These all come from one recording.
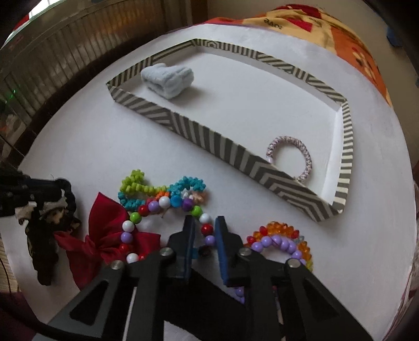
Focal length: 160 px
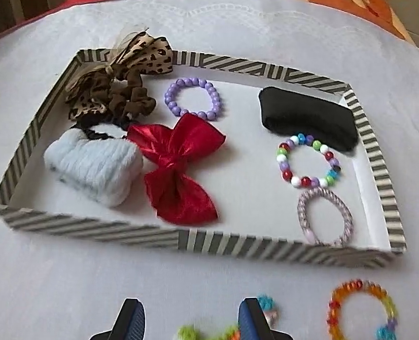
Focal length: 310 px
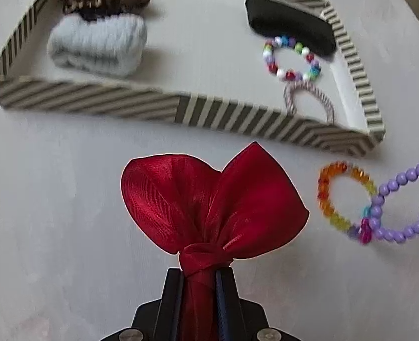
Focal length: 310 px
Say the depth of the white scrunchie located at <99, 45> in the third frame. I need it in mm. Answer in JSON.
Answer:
{"estimate_mm": 209}
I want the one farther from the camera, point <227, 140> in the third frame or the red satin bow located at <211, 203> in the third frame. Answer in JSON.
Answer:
{"estimate": "point <227, 140> in the third frame"}
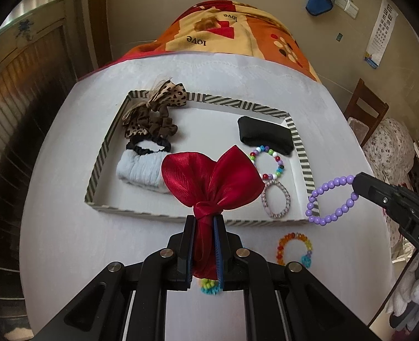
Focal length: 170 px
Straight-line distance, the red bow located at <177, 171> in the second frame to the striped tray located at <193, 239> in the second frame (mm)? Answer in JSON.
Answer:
{"estimate_mm": 65}
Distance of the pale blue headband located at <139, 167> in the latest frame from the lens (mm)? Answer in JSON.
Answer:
{"estimate_mm": 201}
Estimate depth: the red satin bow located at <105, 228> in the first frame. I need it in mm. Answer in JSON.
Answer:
{"estimate_mm": 110}
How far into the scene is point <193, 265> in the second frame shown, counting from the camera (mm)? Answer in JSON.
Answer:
{"estimate_mm": 221}
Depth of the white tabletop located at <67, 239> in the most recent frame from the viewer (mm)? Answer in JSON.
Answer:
{"estimate_mm": 165}
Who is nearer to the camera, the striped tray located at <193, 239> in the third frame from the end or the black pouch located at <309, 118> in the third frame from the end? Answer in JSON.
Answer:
{"estimate": "striped tray"}
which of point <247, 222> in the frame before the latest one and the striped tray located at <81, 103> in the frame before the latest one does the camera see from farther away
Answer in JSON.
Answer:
{"estimate": "striped tray located at <81, 103> in the frame before the latest one"}
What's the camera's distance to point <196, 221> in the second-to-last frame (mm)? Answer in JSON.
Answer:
{"estimate_mm": 122}
